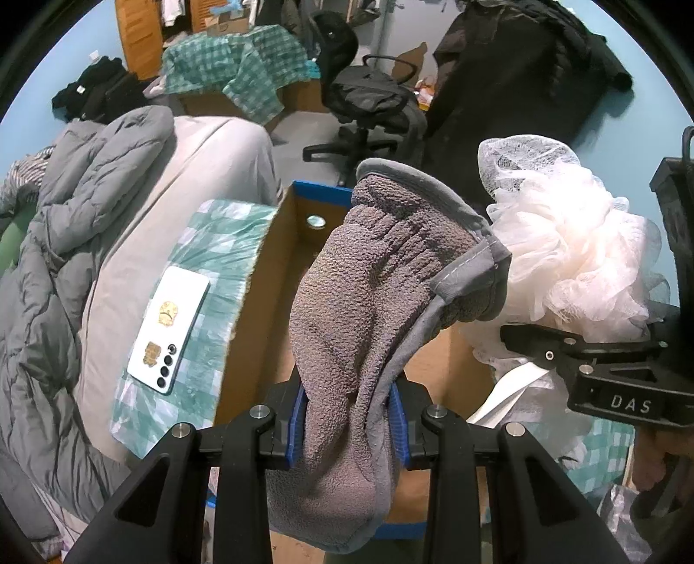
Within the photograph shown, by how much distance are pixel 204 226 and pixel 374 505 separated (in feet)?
1.317

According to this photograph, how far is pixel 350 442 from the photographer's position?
8.9 cm

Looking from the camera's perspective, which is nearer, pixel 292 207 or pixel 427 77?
pixel 292 207

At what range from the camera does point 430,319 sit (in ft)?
0.320

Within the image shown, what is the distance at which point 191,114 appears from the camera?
1237mm

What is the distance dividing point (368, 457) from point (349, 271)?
0.073 meters

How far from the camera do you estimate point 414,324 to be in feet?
0.323

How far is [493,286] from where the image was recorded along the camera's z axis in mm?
98

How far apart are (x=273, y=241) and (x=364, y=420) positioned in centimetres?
20.1

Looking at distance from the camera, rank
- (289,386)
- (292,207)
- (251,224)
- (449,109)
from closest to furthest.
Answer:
(289,386) < (292,207) < (251,224) < (449,109)

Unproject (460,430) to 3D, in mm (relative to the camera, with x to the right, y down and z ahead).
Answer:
(33, 40, 65)

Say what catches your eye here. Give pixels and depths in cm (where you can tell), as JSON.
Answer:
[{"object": "puffy grey quilted duvet", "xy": [56, 260]}, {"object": "teal-and-white checked cloth", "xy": [225, 243], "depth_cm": 35.0}, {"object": "pouf", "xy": [577, 256]}, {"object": "grey bath mitt", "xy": [381, 303], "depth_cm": 10.3}, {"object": "black office chair", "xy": [368, 100], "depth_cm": 89.5}, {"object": "white smartphone", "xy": [169, 329], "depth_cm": 28.3}]

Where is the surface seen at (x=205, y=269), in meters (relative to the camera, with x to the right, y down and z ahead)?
(-0.190, -0.031, 0.329)

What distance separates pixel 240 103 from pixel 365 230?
1446 millimetres

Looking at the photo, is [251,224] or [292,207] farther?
[251,224]

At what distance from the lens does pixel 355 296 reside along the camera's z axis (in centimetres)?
10.1

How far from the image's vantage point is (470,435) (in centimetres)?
6.2

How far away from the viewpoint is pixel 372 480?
0.278 feet
